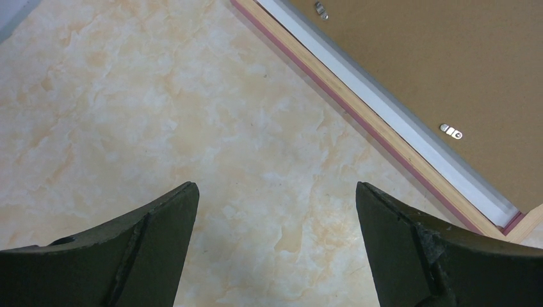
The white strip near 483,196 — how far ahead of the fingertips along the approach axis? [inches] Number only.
3.2

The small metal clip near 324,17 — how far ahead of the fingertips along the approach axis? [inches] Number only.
10.5

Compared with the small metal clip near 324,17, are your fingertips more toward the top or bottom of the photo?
bottom

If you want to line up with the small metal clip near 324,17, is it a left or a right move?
right

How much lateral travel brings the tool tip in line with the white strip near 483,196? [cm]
23.6 right

